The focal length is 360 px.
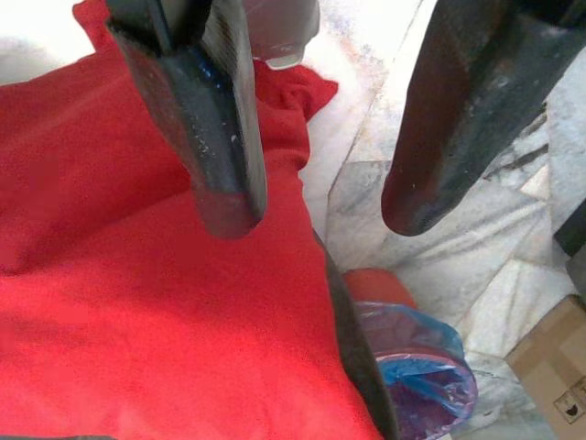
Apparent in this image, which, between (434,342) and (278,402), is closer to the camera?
(278,402)

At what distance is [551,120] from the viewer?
0.62 metres

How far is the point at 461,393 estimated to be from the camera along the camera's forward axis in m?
0.59

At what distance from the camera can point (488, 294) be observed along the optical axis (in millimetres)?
833

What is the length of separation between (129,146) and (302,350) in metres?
0.17

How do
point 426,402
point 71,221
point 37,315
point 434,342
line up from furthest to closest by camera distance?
point 426,402, point 434,342, point 71,221, point 37,315

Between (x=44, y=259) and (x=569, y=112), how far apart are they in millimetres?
771

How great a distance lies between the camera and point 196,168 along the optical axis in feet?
0.22

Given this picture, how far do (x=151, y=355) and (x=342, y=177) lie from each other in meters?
0.55

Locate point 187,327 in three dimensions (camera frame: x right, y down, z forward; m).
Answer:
(-0.055, 0.053, 0.184)

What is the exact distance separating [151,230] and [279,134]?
25.1 centimetres

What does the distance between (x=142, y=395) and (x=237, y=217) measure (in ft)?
0.45

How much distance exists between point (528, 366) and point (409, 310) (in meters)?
0.52

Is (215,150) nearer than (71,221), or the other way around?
(215,150)

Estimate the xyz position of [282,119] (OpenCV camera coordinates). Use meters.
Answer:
(-0.015, -0.128, 0.444)

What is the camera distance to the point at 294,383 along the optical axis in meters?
0.19

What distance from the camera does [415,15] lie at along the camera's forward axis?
534 millimetres

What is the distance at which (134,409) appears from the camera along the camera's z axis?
17.2cm

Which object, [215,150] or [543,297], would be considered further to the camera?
[543,297]

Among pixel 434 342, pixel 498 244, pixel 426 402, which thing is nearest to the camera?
pixel 434 342

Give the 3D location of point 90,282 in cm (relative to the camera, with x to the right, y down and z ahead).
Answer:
(-10.0, 2.9, 17.5)

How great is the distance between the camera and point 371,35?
549mm

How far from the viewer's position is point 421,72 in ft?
0.24
